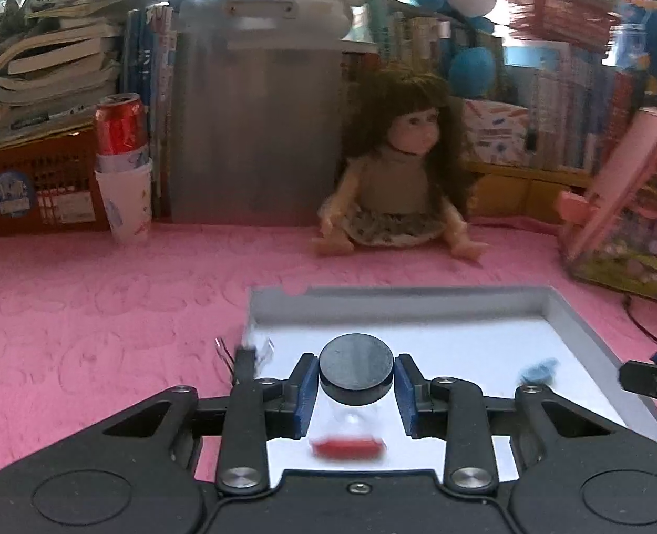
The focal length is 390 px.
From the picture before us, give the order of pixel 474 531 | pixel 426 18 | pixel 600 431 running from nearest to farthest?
pixel 474 531
pixel 600 431
pixel 426 18

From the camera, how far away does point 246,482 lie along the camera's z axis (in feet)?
0.195

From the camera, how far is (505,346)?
0.327 meters

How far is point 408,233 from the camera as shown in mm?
488

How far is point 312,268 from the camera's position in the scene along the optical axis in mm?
431

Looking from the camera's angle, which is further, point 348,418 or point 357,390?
point 348,418

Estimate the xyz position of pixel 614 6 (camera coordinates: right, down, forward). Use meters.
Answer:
(0.446, -0.426, 0.395)

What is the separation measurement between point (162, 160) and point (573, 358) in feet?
1.767

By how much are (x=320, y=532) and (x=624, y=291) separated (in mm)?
550

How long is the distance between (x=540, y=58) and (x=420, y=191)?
35.3cm

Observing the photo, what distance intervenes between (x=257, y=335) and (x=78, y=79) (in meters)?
0.402

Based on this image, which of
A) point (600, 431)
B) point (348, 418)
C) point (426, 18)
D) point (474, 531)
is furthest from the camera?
point (426, 18)

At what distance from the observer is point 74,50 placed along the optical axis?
0.365 metres

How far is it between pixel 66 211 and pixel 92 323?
0.837ft

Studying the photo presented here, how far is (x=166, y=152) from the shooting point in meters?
0.483

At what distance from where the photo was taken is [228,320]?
344 mm

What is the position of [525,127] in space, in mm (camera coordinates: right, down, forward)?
(305, -221, 533)

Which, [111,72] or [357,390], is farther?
[111,72]

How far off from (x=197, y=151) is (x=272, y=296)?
0.275 meters

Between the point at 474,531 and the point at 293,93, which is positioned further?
the point at 293,93

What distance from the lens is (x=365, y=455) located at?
226 millimetres

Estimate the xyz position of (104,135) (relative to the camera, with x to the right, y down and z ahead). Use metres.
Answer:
(-0.258, -0.149, 0.378)

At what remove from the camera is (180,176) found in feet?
1.627
